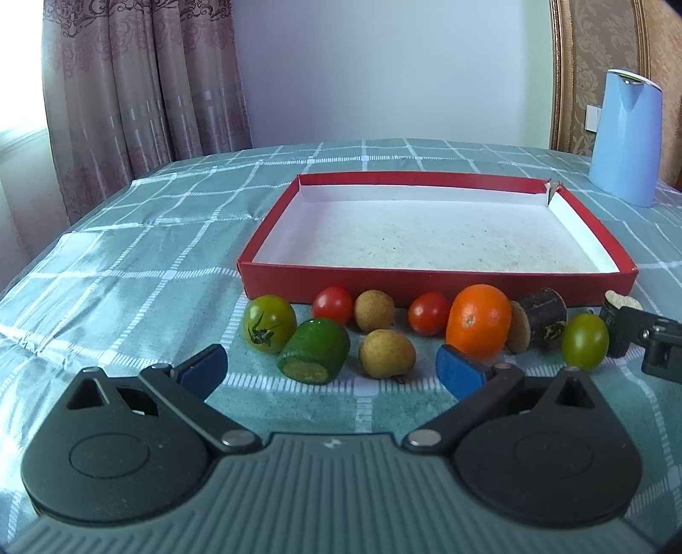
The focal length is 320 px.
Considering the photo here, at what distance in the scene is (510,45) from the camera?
0.76 m

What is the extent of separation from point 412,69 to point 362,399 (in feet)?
3.74

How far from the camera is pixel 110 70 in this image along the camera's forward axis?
608 millimetres

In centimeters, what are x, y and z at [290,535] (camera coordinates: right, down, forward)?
(-0.7, 4.1, 3.6)

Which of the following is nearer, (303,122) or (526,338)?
(526,338)

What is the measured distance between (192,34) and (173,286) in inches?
45.83

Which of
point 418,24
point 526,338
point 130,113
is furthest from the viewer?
point 418,24

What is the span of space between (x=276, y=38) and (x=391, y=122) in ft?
1.91

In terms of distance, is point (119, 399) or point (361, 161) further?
point (361, 161)

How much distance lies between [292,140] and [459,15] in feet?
2.78

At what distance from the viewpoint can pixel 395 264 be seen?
252 mm

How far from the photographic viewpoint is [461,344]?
0.16m

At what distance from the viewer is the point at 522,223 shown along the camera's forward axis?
300mm

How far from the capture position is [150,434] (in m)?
0.06

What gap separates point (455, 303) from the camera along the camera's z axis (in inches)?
6.54

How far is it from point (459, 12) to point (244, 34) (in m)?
0.85

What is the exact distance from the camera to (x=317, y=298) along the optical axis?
0.20 m

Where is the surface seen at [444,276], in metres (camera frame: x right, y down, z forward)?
(0.069, 0.004, 0.188)

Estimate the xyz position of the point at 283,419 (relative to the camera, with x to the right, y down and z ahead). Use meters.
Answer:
(-0.025, 0.076, 0.149)

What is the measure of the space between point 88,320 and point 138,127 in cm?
78.5

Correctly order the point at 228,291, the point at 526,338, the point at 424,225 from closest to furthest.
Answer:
the point at 526,338 → the point at 228,291 → the point at 424,225

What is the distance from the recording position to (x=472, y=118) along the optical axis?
0.97 metres

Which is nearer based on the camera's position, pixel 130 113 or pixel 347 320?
pixel 347 320
